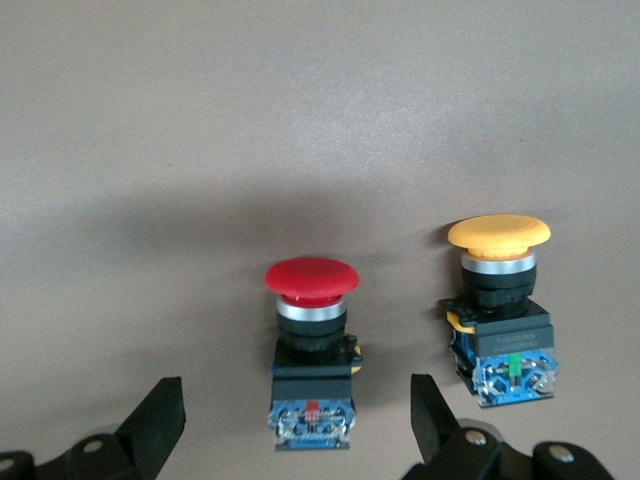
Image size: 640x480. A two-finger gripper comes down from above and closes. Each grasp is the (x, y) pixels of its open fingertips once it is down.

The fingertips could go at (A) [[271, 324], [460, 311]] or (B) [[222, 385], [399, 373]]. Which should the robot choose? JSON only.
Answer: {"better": "B", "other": "blocked"}

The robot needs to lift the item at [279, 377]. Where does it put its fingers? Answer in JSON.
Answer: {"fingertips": [[248, 347], [383, 339]]}

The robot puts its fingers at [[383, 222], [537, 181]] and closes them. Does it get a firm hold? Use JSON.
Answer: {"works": false, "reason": "slips"}

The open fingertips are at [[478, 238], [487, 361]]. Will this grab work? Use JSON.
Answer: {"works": false, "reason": "too_narrow"}

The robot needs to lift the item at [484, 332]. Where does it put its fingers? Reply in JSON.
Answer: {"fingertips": [[419, 315], [546, 289]]}

